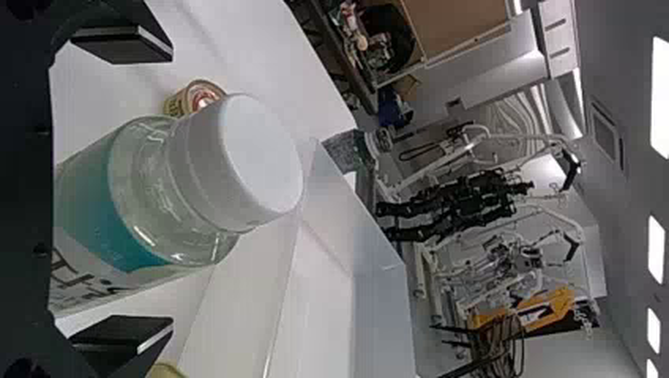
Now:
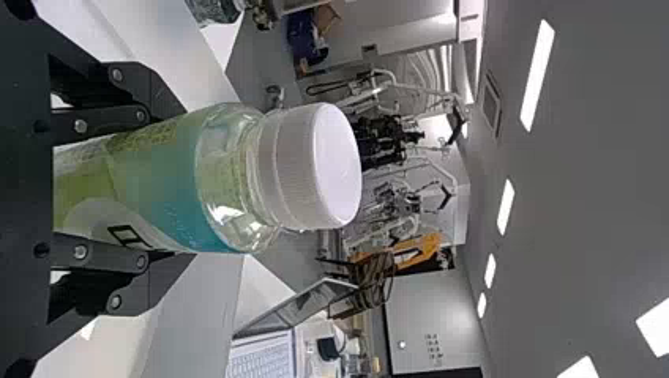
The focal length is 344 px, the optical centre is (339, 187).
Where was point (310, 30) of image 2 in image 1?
[393, 99]
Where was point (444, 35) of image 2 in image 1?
[533, 75]
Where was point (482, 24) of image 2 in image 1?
[576, 55]
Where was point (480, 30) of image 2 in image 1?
[575, 62]
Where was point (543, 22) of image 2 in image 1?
[656, 39]
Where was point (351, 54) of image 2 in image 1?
[436, 113]
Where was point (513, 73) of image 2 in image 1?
[628, 98]
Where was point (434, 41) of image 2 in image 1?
[523, 83]
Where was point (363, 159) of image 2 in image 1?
[468, 218]
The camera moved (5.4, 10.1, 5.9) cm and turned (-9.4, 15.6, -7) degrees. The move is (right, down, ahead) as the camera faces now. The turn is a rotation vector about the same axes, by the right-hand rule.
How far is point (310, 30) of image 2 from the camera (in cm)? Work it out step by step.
Same point in image 1: (393, 99)
Lens distortion: small
With the camera's turn undone = (393, 99) rotated by (9.4, -15.6, 7) degrees = (314, 39)
Disparity in y = 39 - 30 = 9 px, too small to triangulate
Estimated depth ≈ 420.8 cm
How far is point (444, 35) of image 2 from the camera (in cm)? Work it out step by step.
Same point in image 1: (533, 75)
Lens distortion: small
With the camera's turn undone = (533, 75) rotated by (9.4, -15.6, 7) degrees = (446, 44)
Disparity in y = 44 - 35 = 9 px, too small to triangulate
Estimated depth ≈ 469.5 cm
